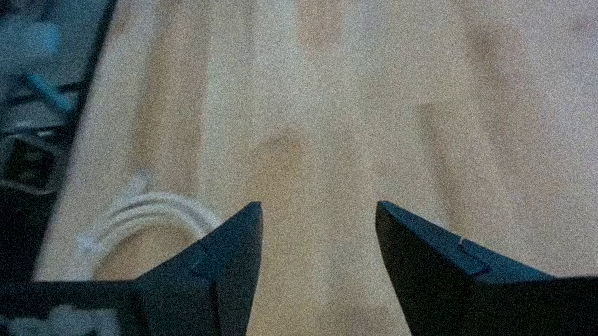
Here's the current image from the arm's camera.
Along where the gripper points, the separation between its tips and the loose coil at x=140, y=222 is 4.7 in.
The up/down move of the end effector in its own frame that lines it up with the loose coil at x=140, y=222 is 2.8 in down.
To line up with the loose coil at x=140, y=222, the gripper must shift left.
